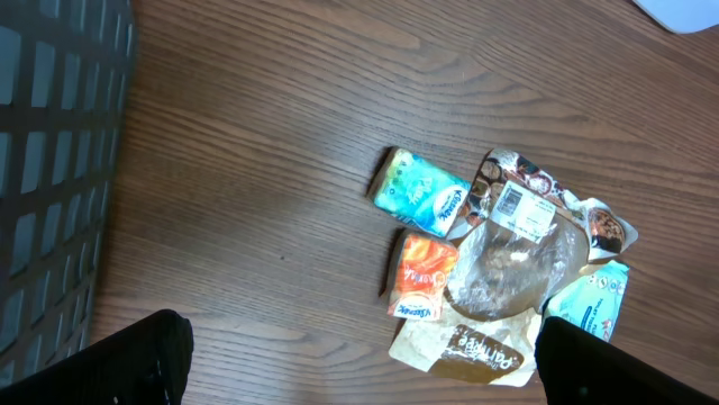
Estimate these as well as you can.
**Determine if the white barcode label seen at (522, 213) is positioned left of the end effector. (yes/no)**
no

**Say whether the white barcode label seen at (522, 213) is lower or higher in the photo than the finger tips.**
higher

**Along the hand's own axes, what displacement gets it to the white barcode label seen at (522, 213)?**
0.145 meters to the right, 0.079 meters down and 0.218 meters forward

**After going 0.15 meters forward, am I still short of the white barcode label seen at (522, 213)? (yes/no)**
yes

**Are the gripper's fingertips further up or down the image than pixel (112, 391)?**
up

